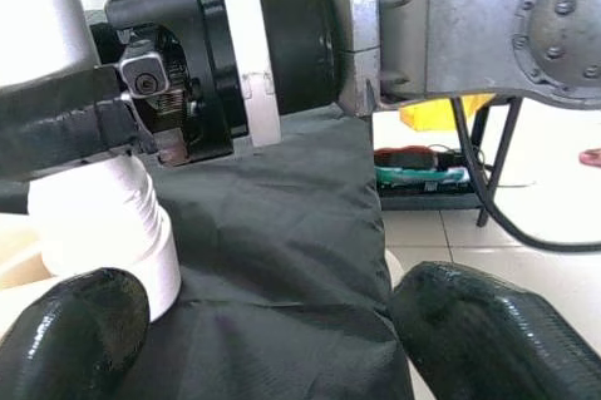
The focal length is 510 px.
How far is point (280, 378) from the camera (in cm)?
18.8
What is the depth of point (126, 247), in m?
0.193
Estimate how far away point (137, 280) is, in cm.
9.7
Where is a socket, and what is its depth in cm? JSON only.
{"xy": [104, 228], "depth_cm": 18.5}
